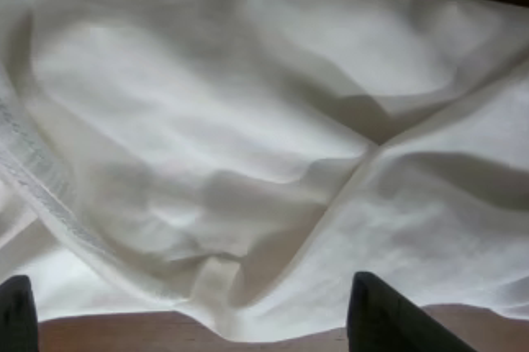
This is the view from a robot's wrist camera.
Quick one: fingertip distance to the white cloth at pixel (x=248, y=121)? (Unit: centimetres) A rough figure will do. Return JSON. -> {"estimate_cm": 6}
